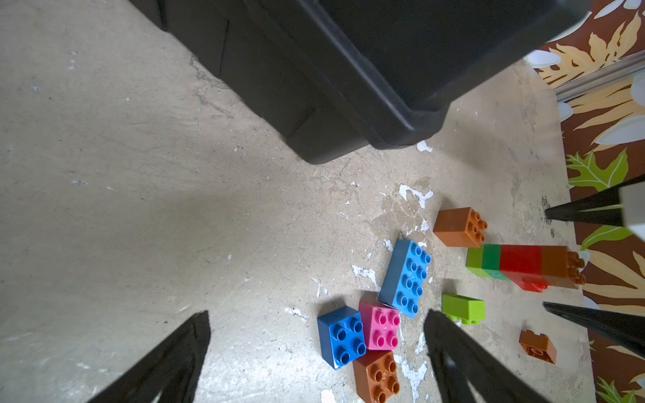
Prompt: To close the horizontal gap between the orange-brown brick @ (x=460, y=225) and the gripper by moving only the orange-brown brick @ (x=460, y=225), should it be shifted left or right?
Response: left

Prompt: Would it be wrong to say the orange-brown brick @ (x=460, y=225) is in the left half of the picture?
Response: yes

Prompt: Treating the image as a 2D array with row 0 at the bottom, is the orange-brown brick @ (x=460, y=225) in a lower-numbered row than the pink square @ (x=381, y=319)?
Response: no

